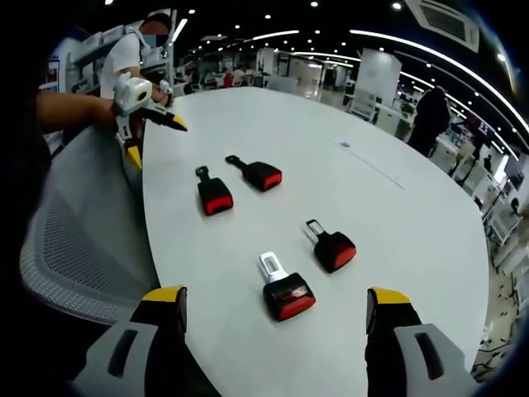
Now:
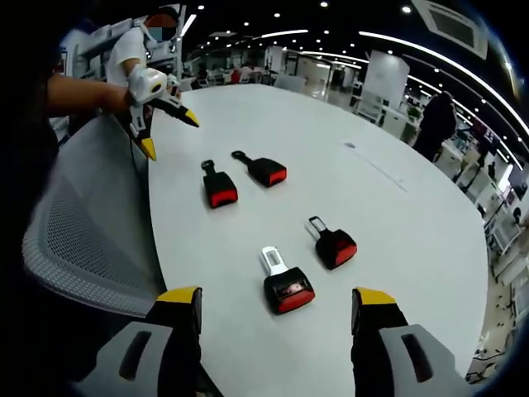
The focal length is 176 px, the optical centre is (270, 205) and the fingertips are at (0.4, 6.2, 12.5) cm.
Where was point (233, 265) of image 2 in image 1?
[231, 273]
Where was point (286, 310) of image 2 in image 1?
[287, 317]
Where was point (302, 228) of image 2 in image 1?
[299, 232]
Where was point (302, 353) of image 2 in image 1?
[304, 358]
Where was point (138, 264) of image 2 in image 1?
[136, 276]
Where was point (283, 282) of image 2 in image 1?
[283, 288]
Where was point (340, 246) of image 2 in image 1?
[339, 249]
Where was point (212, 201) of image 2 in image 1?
[207, 208]
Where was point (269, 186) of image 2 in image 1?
[264, 190]
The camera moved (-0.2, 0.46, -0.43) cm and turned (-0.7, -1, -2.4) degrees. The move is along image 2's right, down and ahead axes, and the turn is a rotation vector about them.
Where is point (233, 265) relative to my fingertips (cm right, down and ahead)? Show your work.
Same point in image 1: (231, 273)
Lens distortion: small
Corrected for the turn = (231, 273) rotated by (0.7, 1, 2.4) degrees = (232, 269)
Parallax in y = 269 - 265 = 4 px, too small to triangulate
Estimated depth ≈ 22.5 cm
Right of the camera ≈ -5.0 cm
Down from the camera ≈ 8.2 cm
Offset = (right, down, depth) - fingertips = (-5.0, 8.2, 22.5) - (0.4, 6.2, 12.5) = (-5.4, 2.0, 10.0) cm
Is that point where the fingertips would close? no
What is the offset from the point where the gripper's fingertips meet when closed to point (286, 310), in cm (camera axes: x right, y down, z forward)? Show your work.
Same point in image 1: (287, 317)
Lens distortion: too large to triangulate
Estimated depth ≈ 17.7 cm
Right of the camera ≈ 1.9 cm
Down from the camera ≈ 12.2 cm
Offset = (right, down, depth) - fingertips = (1.9, 12.2, 17.7) - (0.4, 6.2, 12.5) = (1.5, 6.0, 5.2) cm
Is that point where the fingertips would close? no
